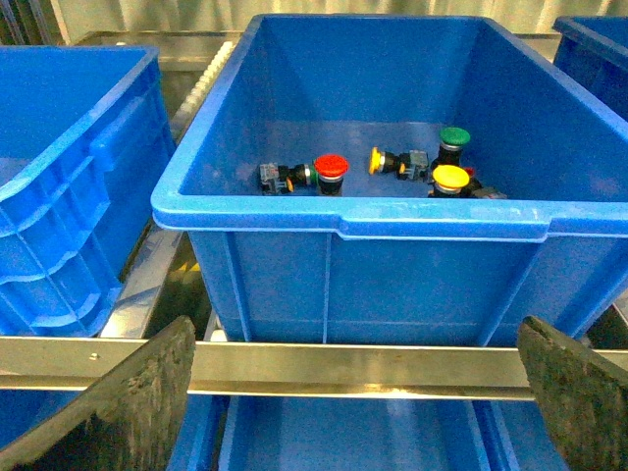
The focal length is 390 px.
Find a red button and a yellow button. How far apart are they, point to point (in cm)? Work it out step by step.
Red button: pixel (332, 166), depth: about 47.4 cm
Yellow button: pixel (452, 177), depth: about 46.3 cm
Offset across the image: about 14.3 cm
Depth offset = 47.4 - 46.3 = 1.1 cm
Total distance = sqrt(offset across the image^2 + depth offset^2) = sqrt(14.3^2 + 1.1^2) = 14.3 cm
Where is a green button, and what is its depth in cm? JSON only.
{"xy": [454, 136], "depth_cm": 51.4}
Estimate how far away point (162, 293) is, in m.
0.378
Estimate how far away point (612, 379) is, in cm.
7.3
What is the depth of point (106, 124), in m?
0.366
